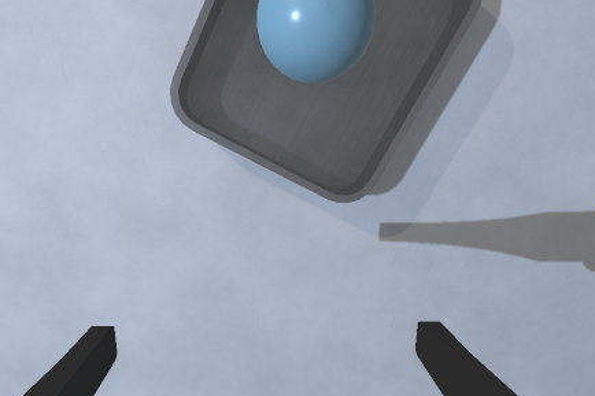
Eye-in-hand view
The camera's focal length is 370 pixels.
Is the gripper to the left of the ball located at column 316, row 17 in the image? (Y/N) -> Y.
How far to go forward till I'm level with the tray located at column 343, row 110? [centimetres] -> Approx. 12.5 centimetres.
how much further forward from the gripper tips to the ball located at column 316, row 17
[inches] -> It's 2.7 inches.
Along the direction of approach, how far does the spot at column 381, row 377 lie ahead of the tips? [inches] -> About 5.2 inches along the axis.
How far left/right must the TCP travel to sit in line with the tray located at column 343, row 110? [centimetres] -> Approximately 4.6 centimetres right.
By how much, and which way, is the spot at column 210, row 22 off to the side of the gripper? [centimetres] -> It comes to 2.8 centimetres left.
